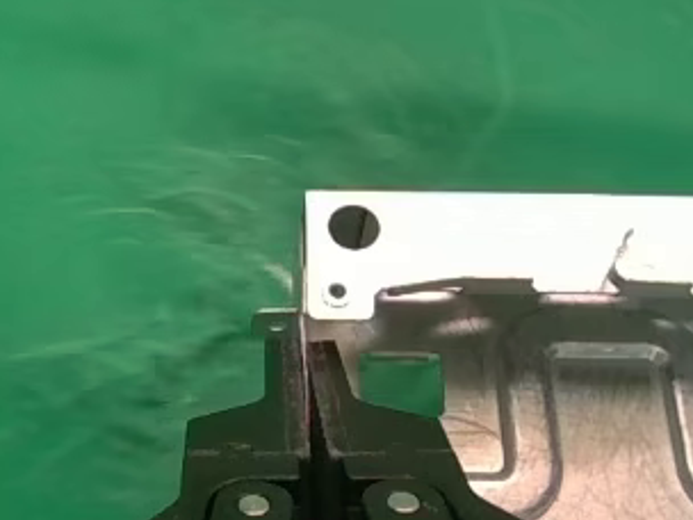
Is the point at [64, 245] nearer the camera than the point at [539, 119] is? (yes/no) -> yes
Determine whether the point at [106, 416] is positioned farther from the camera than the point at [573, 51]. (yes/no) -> no
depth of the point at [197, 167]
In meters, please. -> 0.214 m
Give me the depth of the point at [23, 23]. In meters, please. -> 0.215 m
